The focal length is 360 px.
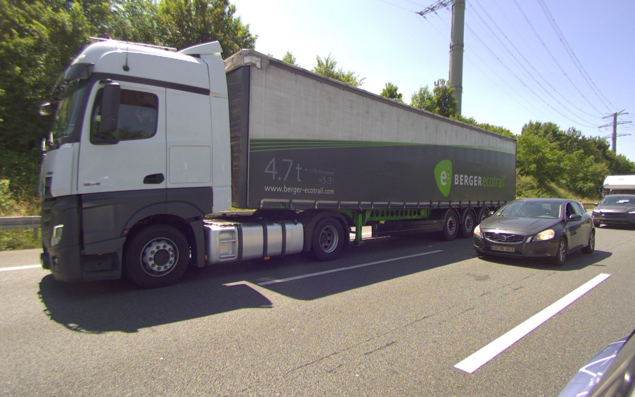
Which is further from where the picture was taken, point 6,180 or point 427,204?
point 6,180

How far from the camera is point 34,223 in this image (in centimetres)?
965

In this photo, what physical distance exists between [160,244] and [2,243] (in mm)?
6697

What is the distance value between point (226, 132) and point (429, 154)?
676 cm

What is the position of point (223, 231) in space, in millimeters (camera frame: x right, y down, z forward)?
(-1662, 557, 6195)

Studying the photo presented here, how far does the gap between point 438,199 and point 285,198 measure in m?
5.92

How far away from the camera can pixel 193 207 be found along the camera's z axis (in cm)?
577

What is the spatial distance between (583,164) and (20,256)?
82.7 m

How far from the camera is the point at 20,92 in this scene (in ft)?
44.0

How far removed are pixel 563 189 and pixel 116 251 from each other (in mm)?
66536

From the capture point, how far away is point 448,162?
11.6m

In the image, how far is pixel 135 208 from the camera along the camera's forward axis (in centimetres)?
519

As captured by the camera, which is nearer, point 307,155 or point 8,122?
point 307,155

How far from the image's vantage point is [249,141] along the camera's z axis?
6.63 m

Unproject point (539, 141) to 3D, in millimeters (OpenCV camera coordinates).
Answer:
(31449, -7764, 51355)

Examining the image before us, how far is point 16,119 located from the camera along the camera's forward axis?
13.3 meters

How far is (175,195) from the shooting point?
5.57 meters

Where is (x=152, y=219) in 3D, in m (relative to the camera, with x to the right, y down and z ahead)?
(-2.55, 0.31, 5.40)

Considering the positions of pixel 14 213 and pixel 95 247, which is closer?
pixel 95 247

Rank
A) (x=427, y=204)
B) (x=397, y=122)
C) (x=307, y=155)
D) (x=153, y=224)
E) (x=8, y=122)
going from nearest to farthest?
1. (x=153, y=224)
2. (x=307, y=155)
3. (x=397, y=122)
4. (x=427, y=204)
5. (x=8, y=122)

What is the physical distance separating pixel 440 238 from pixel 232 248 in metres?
8.09

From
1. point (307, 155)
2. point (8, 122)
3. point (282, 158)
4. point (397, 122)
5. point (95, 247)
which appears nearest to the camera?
point (95, 247)

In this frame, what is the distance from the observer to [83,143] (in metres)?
4.87
